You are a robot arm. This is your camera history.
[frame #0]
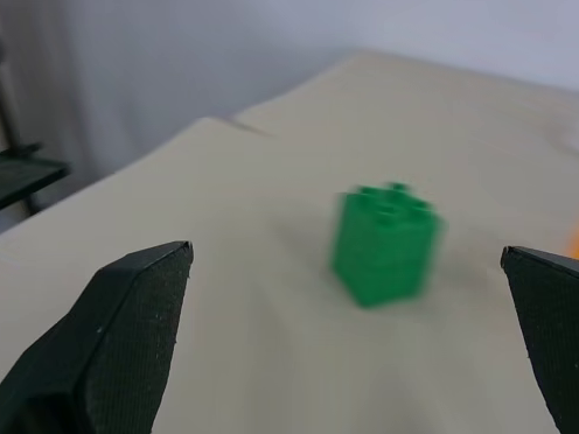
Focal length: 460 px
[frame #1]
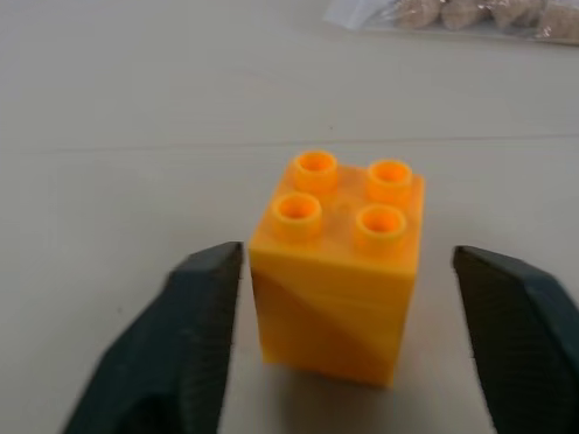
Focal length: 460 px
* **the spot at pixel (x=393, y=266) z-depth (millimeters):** 85
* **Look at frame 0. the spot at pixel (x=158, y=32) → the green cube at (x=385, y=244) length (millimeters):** 765
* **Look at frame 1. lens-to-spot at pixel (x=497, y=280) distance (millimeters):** 80
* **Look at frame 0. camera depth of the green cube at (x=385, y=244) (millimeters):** 188
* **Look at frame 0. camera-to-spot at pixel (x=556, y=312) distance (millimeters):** 79
